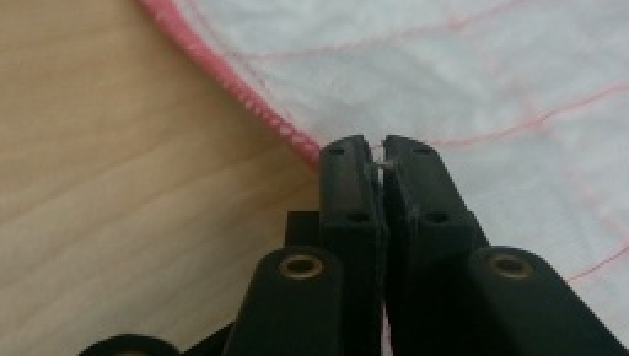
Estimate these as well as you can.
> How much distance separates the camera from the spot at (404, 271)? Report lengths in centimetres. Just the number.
8.0
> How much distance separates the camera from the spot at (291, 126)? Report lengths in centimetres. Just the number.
15.0
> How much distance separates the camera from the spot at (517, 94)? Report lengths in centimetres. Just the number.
17.2
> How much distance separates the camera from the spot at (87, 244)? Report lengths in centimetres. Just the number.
12.8
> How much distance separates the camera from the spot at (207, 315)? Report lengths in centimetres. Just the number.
12.4
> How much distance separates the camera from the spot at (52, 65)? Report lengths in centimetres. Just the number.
15.1
